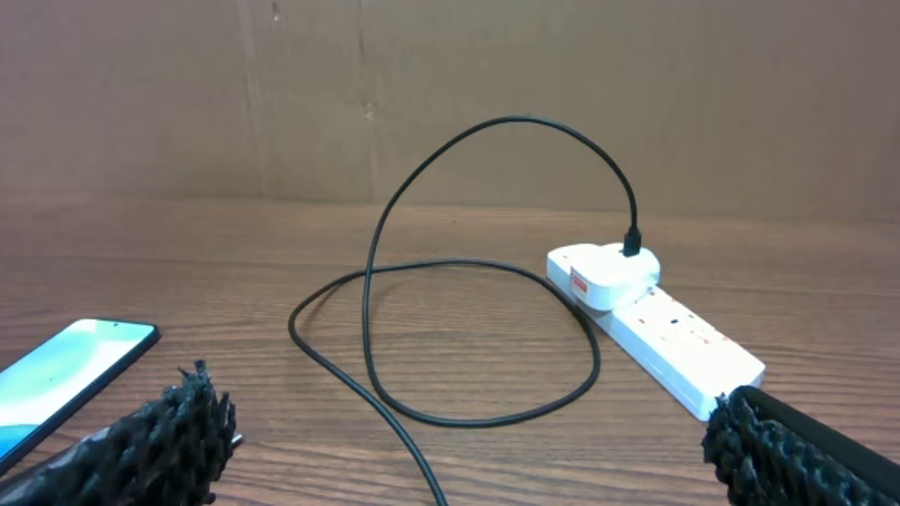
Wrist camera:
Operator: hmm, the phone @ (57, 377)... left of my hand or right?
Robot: left
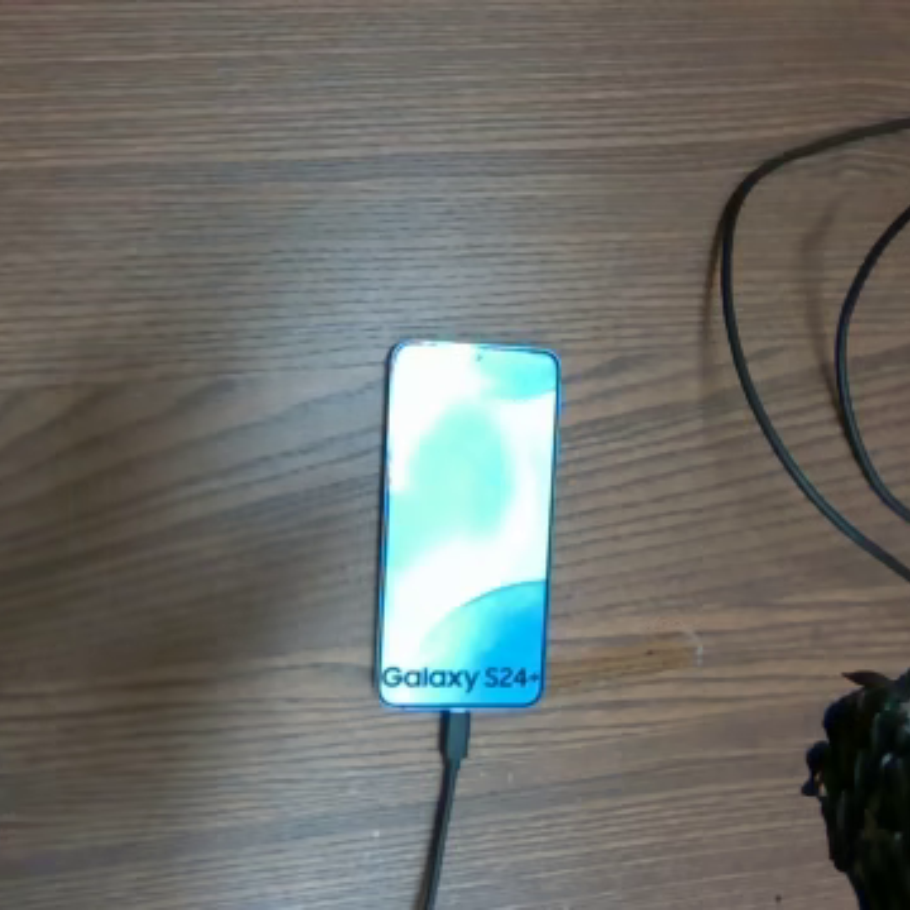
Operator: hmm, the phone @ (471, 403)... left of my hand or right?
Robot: right
